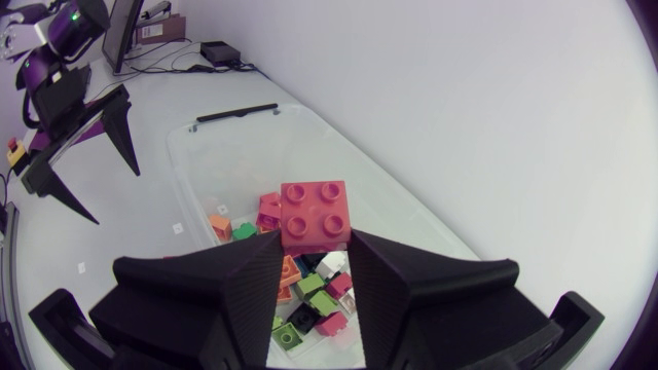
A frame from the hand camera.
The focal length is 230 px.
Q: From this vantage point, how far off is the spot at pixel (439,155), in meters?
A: Approximately 0.460 meters
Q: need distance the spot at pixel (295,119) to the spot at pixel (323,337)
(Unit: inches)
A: Approximately 11.7 inches
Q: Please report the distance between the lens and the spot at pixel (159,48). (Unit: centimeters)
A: Approximately 91.5 centimeters
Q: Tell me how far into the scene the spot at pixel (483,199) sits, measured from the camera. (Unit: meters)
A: Approximately 0.404 meters
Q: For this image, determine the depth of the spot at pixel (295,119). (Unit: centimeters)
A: Approximately 31.2 centimeters
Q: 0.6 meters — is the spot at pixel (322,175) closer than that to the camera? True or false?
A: True
